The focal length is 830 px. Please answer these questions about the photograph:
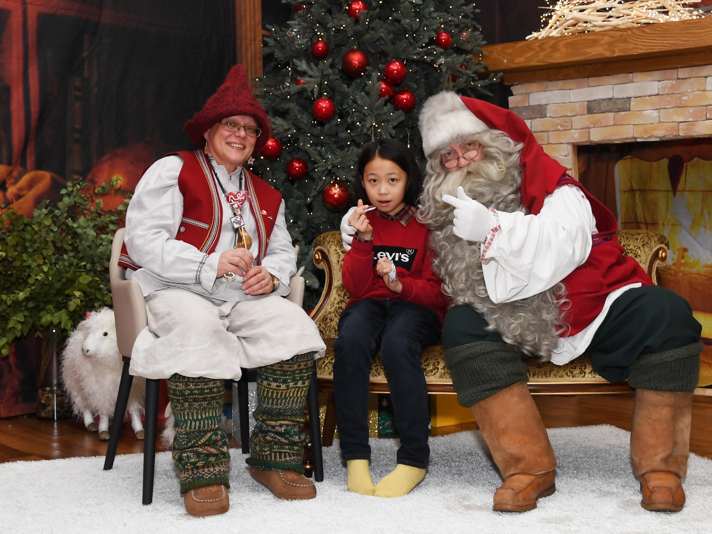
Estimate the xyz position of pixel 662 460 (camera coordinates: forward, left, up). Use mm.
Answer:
(2386, -888, -560)

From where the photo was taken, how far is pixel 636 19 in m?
4.12

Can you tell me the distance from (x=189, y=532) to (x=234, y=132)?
1268mm

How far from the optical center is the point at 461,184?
8.78 feet

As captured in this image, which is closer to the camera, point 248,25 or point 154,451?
point 154,451

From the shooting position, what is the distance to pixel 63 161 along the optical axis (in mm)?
3948

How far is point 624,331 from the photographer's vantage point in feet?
8.09

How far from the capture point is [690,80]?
4052 mm

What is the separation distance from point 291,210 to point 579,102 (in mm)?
1696

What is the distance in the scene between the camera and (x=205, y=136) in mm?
2854

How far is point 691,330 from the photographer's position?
242 centimetres

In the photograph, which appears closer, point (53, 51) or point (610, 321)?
point (610, 321)

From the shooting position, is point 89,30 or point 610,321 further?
point 89,30

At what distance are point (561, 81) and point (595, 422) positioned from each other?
1.87 meters

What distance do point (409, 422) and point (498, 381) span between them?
1.05 ft

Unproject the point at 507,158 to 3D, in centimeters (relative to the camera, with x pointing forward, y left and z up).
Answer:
(267, -49, 35)

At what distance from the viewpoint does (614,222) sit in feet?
8.86

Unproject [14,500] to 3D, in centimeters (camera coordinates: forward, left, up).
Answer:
(250, 102, -70)

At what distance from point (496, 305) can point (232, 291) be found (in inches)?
33.3

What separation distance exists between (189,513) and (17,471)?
82cm

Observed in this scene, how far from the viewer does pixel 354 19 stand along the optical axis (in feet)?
12.8
